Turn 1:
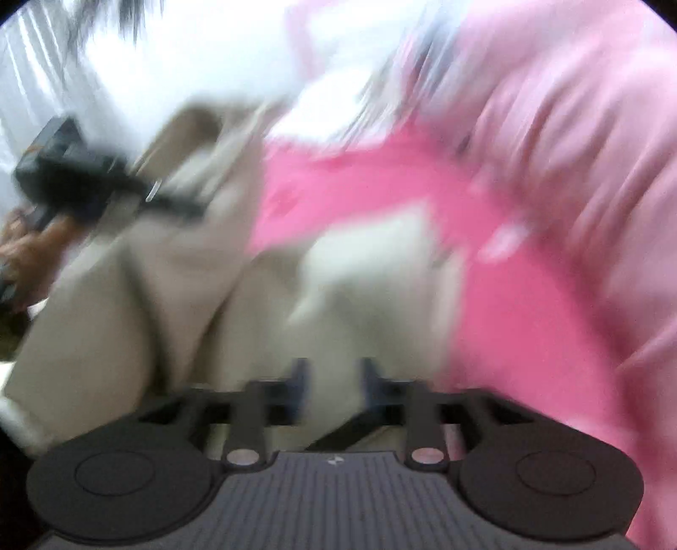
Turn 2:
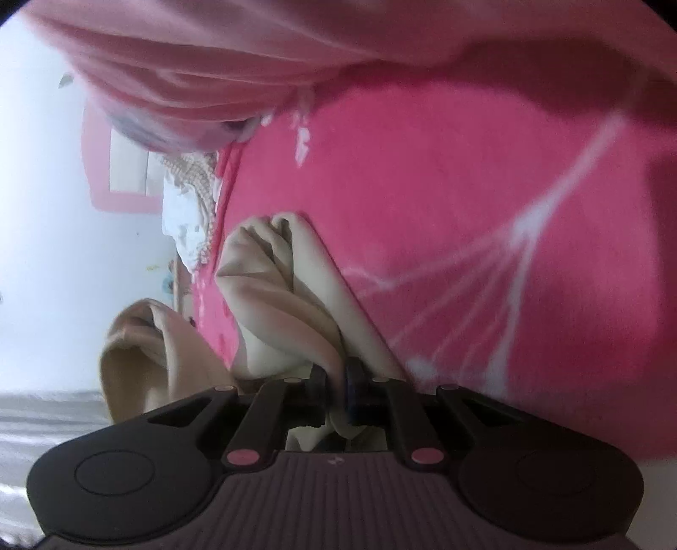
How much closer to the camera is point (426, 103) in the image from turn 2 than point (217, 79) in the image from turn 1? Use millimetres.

1319 mm

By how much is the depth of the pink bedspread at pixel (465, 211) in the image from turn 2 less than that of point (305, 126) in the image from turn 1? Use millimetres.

640 mm

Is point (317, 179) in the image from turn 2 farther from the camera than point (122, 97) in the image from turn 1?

no

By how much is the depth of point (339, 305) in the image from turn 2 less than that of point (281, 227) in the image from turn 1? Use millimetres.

309 mm

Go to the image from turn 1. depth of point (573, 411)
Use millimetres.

around 151 mm

